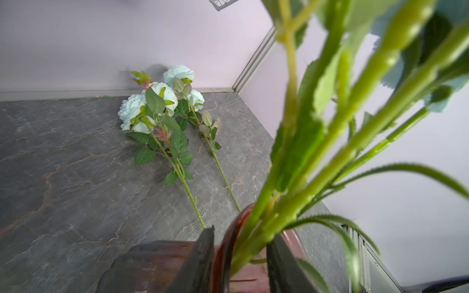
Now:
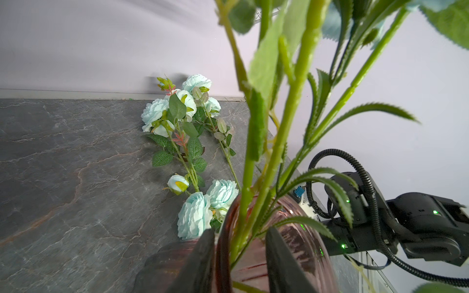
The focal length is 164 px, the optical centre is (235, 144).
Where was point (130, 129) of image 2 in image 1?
[105, 128]
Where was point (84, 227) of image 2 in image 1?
[55, 233]
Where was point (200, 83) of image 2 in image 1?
[182, 74]
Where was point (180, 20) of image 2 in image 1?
[152, 7]
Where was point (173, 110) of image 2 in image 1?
[151, 105]
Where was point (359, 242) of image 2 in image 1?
moved
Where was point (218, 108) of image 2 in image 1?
[202, 101]
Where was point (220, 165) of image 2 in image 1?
[205, 159]
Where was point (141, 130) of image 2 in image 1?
[118, 128]
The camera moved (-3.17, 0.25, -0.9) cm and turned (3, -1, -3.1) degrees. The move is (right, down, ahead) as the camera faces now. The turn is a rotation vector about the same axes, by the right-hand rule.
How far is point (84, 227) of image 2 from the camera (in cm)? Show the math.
Match in image 1: (55, 233)
Lens distortion: small, but non-square pixels can throw off triangulation
Depth ≈ 21.0 cm
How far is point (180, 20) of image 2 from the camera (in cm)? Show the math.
Match in image 1: (152, 7)
Lens distortion: small, but non-square pixels can throw off triangulation
Depth ≈ 37.7 cm
